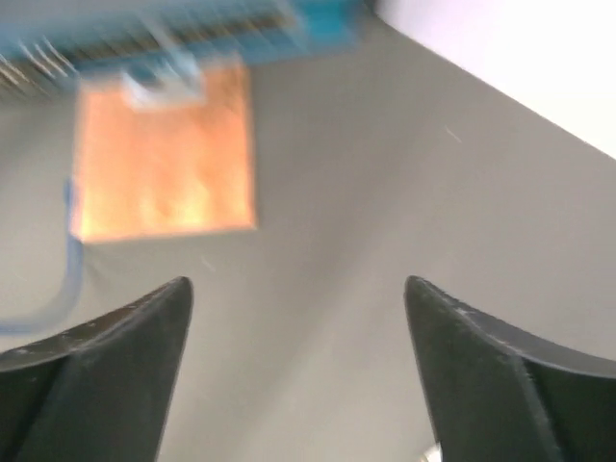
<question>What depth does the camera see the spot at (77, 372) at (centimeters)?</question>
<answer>7.4</answer>
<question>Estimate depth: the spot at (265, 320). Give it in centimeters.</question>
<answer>43.9</answer>
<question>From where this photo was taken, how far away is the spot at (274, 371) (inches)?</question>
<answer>16.8</answer>
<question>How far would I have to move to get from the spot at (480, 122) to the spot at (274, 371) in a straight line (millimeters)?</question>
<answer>394</answer>
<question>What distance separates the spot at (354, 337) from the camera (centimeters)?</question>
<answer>43.0</answer>
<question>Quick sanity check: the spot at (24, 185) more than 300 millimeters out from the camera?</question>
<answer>yes</answer>
